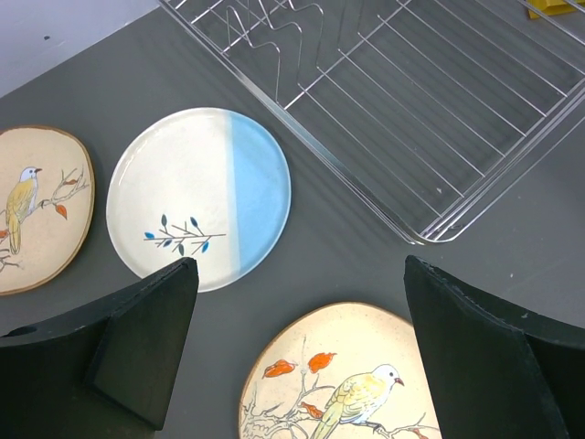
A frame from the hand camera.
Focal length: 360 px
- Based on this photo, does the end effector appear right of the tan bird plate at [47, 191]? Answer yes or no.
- Yes
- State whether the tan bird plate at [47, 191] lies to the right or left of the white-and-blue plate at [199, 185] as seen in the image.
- Left
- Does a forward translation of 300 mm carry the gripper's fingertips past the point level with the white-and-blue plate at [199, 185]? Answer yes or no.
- Yes
